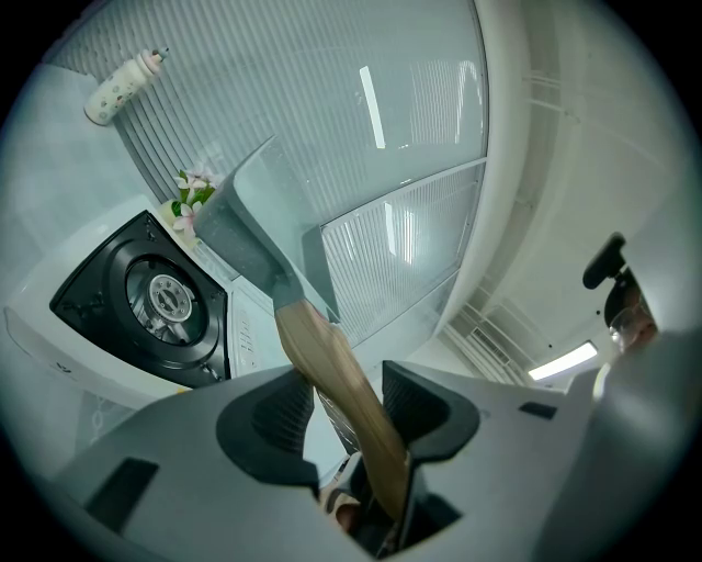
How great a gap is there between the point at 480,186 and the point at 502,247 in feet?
5.564

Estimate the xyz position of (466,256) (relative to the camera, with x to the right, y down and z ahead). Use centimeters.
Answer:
(116.3, -23.7, 147.1)

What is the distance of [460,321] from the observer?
3.097 m

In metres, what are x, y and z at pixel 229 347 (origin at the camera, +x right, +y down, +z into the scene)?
(-0.199, 0.111, 0.224)

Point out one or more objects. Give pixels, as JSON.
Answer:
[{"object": "pan", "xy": [247, 225]}, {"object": "black burner", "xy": [165, 296]}]

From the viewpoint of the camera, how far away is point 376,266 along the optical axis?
0.886 meters

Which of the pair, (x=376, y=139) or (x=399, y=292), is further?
(x=399, y=292)

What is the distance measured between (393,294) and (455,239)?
0.708m

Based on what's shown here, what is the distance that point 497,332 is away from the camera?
2440 mm

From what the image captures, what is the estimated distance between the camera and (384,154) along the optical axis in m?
0.518

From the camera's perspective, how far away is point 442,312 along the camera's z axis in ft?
7.520

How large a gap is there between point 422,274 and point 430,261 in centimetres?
12.2

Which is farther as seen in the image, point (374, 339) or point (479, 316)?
point (479, 316)

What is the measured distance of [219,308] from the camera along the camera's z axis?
253mm

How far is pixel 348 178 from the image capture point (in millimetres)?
519

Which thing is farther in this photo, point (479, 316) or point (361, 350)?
point (479, 316)

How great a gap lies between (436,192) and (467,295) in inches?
102.87

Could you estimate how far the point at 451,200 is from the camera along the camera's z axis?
35.06 inches
